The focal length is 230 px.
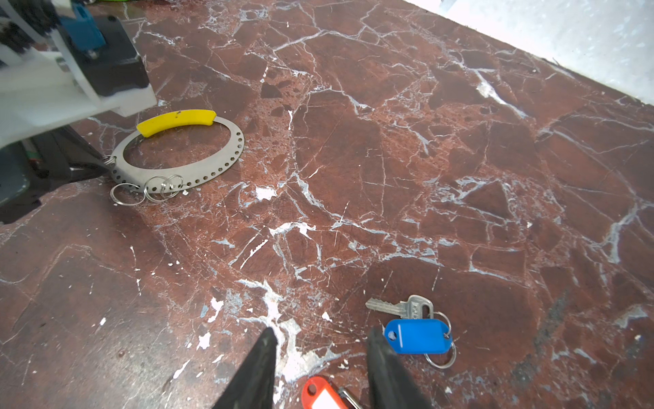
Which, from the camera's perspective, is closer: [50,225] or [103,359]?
[103,359]

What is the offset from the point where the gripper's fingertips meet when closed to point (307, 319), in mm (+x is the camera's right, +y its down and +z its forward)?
(-8, 34, 89)

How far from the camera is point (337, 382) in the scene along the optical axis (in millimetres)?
167

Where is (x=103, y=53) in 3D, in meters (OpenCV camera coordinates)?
(-0.130, -0.087, 0.140)

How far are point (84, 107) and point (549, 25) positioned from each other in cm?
52.2

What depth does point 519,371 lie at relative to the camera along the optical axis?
0.171m

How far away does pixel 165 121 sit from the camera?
251mm

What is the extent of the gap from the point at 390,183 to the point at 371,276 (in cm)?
9.0

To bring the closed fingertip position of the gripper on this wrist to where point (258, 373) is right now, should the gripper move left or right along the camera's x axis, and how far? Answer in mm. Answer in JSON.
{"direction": "left", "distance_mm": 17}

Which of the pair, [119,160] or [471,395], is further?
[119,160]

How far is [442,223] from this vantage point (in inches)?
8.50

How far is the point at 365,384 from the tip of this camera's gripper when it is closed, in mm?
107

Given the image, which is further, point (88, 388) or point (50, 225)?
point (50, 225)

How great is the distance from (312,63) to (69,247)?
0.313 m

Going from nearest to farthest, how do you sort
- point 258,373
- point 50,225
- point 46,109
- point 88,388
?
point 258,373 → point 46,109 → point 88,388 → point 50,225

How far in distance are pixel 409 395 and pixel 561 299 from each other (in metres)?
0.222

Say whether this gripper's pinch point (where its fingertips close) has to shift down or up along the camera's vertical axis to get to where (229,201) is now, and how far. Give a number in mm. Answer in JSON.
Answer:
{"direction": "up", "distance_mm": 55}

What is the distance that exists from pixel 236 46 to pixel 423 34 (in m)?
0.263

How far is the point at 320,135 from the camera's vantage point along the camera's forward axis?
10.05 inches

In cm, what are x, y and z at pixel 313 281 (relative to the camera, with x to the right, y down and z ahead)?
(-0.5, 6.0, 19.4)

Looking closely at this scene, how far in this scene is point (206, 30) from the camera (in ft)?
1.075

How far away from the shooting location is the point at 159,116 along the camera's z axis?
0.250 metres

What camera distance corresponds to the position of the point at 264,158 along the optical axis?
0.243 metres

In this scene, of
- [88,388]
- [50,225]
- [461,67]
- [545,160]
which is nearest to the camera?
[88,388]

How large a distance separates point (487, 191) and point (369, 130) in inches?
5.24

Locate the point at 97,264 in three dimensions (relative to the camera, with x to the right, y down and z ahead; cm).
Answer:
(-19.1, 4.7, 19.8)

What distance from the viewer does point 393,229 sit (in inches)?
8.39
